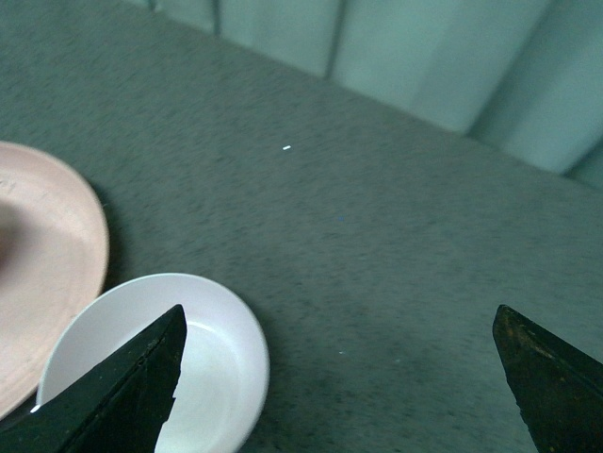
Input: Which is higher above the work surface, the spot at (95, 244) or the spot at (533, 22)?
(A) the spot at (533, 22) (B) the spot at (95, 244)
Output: (A) the spot at (533, 22)
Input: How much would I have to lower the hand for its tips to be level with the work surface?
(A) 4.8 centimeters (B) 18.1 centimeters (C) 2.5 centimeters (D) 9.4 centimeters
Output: (B) 18.1 centimeters
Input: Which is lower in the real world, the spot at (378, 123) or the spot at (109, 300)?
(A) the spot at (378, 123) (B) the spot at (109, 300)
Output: (A) the spot at (378, 123)
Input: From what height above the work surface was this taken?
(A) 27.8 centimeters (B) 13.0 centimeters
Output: (A) 27.8 centimeters
